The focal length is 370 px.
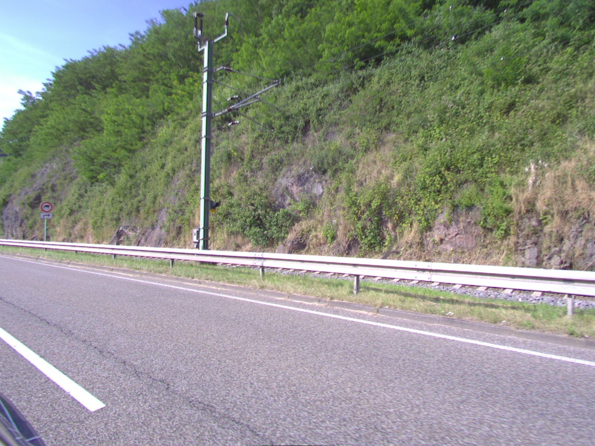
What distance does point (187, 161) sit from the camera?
2774 cm

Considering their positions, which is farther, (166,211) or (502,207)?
(166,211)

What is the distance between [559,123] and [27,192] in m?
56.0

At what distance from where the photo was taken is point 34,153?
53.3 metres

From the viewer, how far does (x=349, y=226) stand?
18.4 metres

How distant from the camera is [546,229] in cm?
1230

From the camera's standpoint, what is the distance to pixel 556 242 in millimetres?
12118

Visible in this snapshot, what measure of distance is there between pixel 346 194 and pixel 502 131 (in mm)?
7319

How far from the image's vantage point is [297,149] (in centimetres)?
2300

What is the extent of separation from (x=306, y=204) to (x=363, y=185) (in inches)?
141

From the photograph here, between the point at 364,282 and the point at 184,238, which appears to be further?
the point at 184,238

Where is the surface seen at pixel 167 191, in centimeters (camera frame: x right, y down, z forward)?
(-1034, -240, 2945)

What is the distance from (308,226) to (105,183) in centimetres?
2606

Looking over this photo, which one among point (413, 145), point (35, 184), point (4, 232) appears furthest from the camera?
point (4, 232)

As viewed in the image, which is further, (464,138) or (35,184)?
(35,184)

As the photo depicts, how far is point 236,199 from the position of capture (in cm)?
2297

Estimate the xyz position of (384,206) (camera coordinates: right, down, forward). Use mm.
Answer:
(4043, -742, 17197)

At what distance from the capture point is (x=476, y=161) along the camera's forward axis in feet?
47.5

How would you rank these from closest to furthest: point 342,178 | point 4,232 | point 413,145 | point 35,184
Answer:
point 413,145, point 342,178, point 35,184, point 4,232

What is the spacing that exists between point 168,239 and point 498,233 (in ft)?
70.3

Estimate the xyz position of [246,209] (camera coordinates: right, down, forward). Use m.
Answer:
(-3.05, -0.78, 22.19)

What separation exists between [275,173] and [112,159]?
2185 centimetres

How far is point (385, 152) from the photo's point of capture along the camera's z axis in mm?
18545
